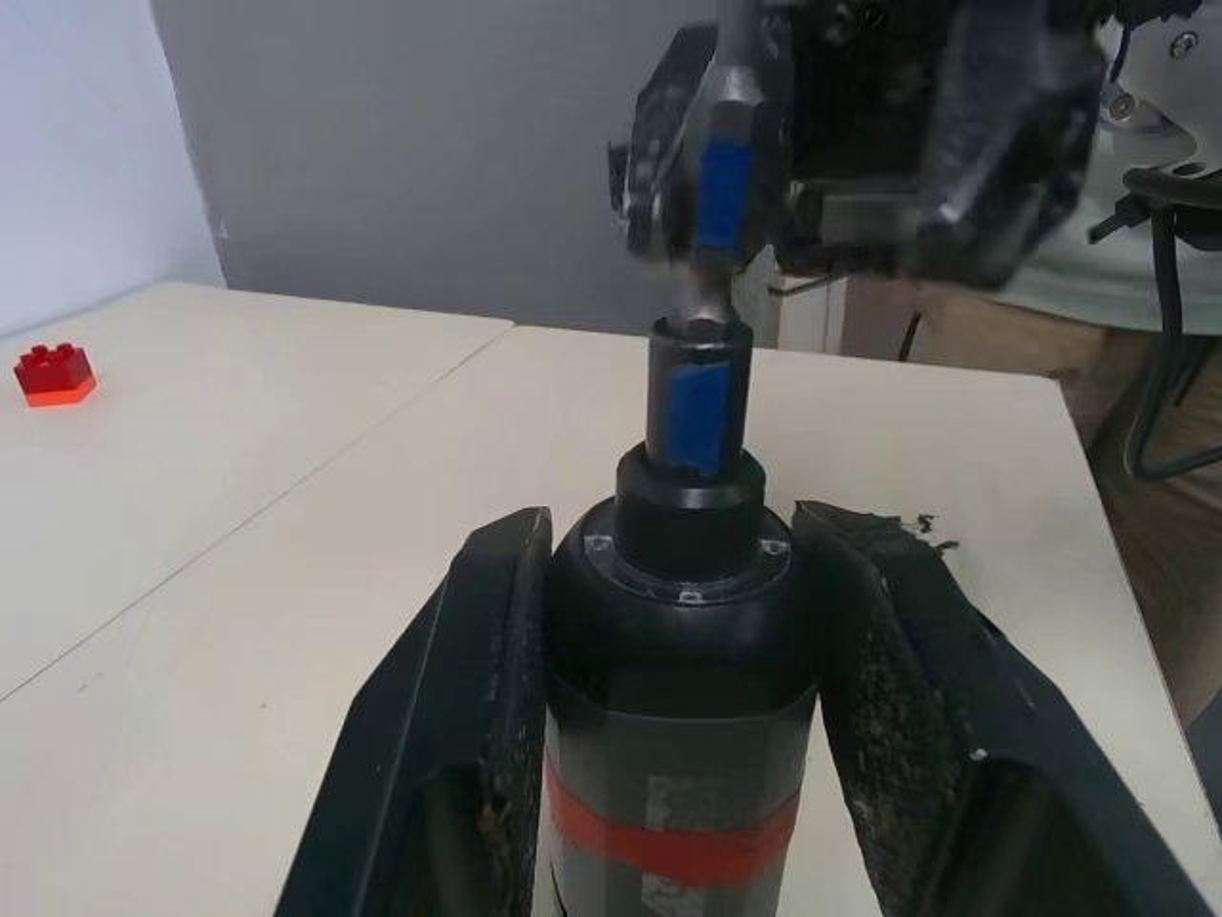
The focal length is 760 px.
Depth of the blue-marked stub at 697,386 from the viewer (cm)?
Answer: around 7.5 centimetres
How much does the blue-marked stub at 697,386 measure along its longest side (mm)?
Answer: around 11 millimetres
